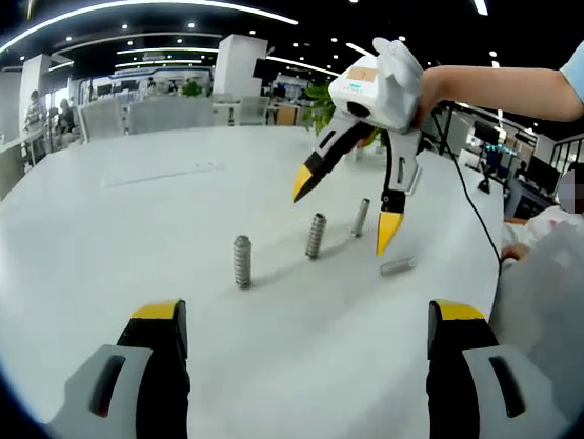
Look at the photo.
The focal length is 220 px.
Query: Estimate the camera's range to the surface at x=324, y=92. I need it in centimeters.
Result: 67.9
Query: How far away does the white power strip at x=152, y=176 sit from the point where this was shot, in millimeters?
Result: 422
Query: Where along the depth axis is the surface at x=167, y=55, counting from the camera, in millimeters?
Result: 3969
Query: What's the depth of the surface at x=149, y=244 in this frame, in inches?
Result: 9.6
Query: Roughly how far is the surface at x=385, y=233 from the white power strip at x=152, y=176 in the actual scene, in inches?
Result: 18.6
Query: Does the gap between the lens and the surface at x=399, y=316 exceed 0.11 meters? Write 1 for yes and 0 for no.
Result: 1
